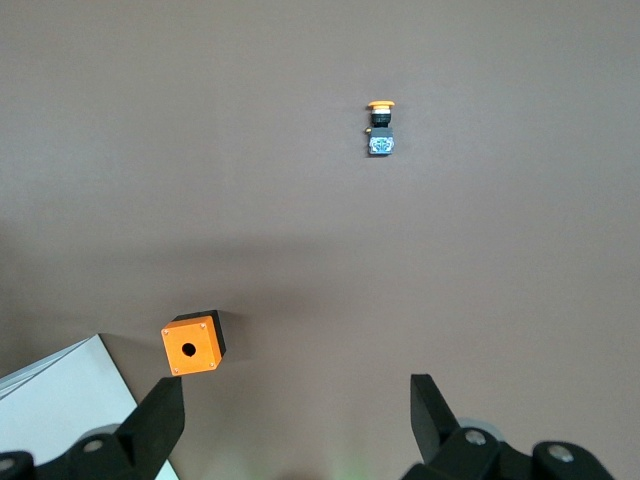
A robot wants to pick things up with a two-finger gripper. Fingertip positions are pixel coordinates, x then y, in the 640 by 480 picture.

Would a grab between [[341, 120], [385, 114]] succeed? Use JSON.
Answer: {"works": false, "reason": "finger_hits_object"}

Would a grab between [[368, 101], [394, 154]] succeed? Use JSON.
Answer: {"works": true}

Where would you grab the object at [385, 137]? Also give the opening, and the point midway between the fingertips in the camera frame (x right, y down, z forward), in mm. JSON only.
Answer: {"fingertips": [[359, 129], [396, 129]], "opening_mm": 56, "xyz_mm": [86, -172, 592]}

